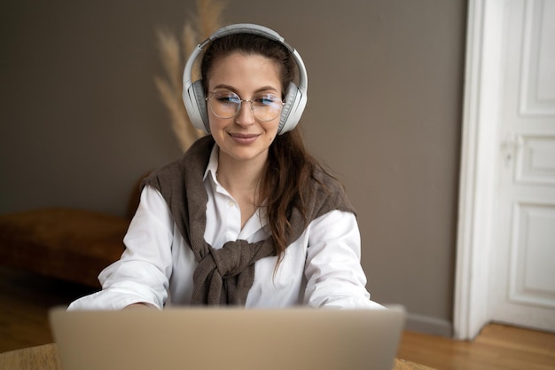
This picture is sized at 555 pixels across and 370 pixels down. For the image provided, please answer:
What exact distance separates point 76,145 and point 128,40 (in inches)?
36.4

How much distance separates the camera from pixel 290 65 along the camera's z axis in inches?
54.2

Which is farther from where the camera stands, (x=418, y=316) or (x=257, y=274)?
(x=418, y=316)

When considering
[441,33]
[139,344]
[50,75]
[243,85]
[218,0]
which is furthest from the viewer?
[50,75]

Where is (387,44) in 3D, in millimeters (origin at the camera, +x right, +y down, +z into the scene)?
(548, -695, 2742)

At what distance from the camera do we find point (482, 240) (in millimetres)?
2744

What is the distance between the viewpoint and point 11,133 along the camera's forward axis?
448 cm

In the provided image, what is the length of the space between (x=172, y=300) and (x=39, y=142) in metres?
3.38

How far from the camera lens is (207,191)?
1.41 m

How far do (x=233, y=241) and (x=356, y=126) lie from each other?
5.58 ft

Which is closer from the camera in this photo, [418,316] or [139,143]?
[418,316]

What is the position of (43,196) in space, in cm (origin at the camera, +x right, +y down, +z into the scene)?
(-183, 9, 434)

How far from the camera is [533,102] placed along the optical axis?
9.02 feet

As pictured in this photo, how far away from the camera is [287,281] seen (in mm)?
1332

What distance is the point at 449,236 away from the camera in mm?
2721

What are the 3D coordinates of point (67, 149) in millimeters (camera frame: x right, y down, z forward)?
(-1570, -265, 4137)

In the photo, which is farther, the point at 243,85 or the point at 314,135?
the point at 314,135

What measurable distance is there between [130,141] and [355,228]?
108 inches

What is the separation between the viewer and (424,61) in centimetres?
267

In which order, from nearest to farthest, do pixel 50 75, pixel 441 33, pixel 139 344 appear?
pixel 139 344 → pixel 441 33 → pixel 50 75

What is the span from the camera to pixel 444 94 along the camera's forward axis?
2.64 meters

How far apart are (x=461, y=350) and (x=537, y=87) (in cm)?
133

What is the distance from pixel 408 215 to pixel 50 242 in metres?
2.02
